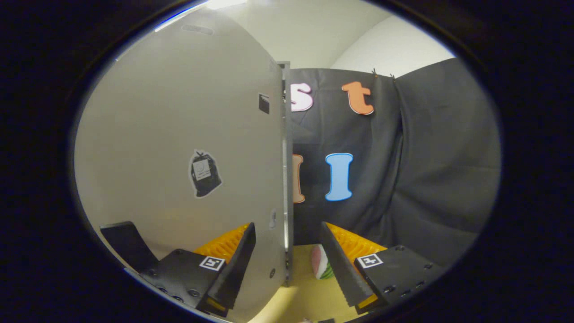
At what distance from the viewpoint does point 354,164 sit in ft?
2.712

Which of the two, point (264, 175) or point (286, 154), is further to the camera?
point (286, 154)

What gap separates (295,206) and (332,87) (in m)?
0.913

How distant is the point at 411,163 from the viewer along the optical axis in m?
0.693

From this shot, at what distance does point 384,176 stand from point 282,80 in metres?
0.841

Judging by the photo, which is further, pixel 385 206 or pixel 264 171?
pixel 385 206

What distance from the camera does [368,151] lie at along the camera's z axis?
813 millimetres

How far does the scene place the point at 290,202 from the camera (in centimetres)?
38.8

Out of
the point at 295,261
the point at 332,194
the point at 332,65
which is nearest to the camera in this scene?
the point at 295,261

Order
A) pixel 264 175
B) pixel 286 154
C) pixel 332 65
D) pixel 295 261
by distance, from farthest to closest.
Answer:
pixel 332 65 > pixel 295 261 > pixel 286 154 > pixel 264 175

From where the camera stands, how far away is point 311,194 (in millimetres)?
866

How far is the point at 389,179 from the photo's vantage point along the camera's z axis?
809 mm

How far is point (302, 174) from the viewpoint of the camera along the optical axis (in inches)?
33.75

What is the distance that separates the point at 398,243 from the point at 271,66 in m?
1.244

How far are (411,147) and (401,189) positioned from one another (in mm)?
319

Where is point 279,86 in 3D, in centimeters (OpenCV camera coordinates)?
(-3.0, -24.7, 33.7)

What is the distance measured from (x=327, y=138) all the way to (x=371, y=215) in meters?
0.670

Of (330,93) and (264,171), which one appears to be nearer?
(264,171)

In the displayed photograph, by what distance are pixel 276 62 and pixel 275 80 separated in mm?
82

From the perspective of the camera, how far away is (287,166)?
0.378m

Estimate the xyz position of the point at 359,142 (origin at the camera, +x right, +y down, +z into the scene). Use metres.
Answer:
(0.415, -0.170, 0.813)

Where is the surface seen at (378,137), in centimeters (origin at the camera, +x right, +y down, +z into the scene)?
(55.0, -21.5, 78.8)

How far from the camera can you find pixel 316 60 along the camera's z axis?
57.08 inches
